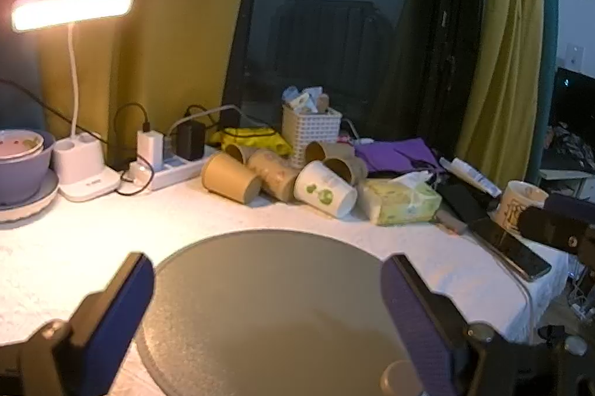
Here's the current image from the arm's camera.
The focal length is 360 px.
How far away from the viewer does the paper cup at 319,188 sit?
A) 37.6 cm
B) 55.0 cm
B

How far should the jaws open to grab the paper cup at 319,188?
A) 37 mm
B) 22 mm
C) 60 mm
C

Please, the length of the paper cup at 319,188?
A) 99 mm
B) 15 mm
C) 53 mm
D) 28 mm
A

